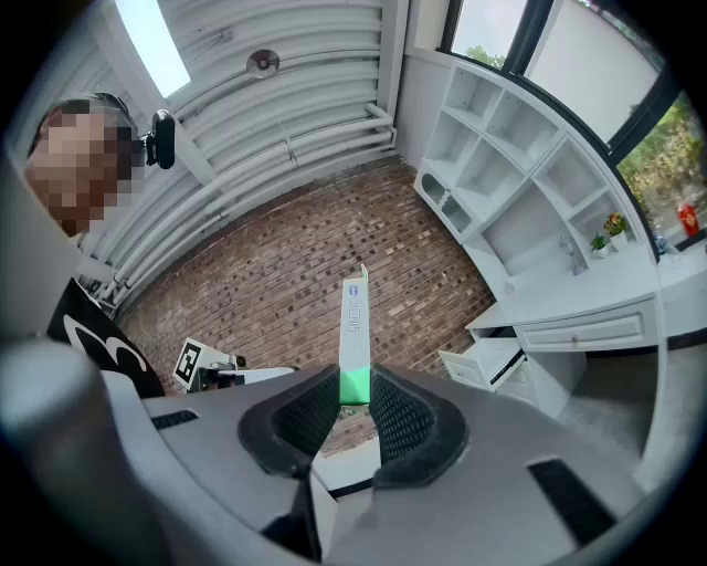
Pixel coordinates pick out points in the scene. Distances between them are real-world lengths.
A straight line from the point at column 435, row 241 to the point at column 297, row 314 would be 48.2 inches long.
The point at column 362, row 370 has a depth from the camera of 4.1 inches.
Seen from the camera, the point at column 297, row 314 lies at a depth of 44.6 inches.
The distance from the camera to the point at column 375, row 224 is 52.7 inches.
